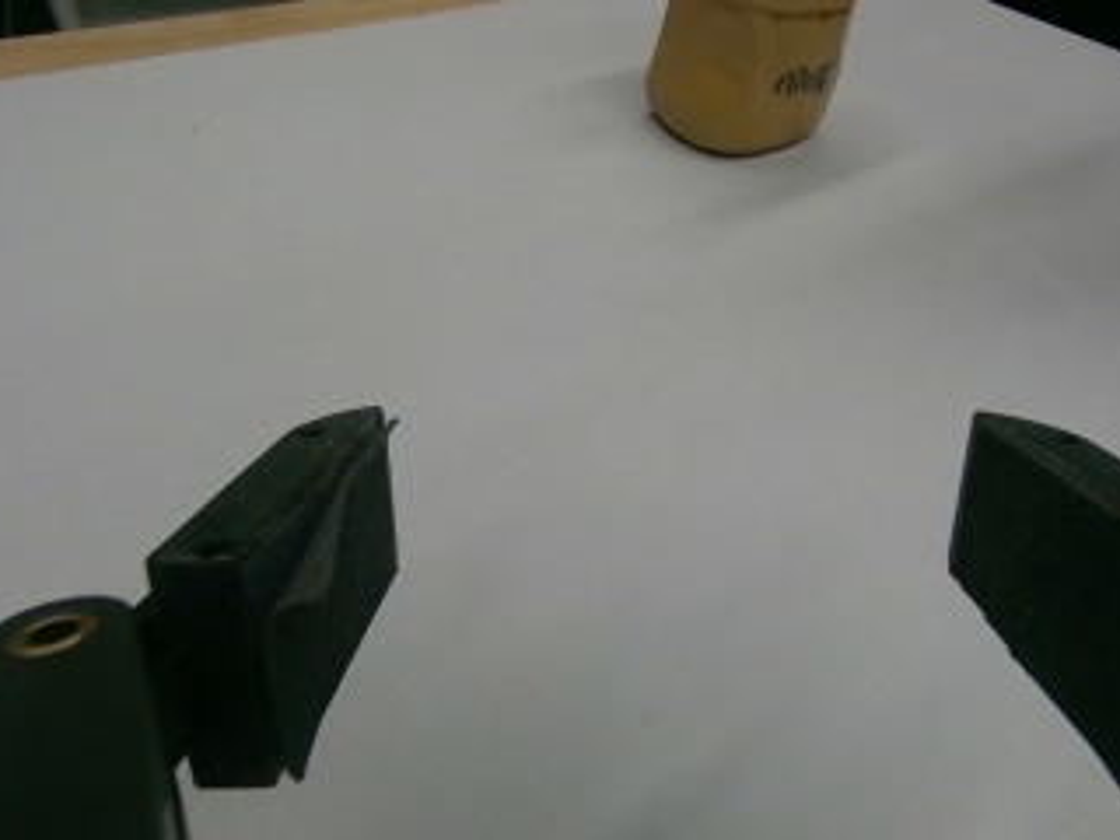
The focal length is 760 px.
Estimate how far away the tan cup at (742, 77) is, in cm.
32.5
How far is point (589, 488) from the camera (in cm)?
19.9
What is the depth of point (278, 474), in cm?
7.5
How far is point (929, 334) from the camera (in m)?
0.262
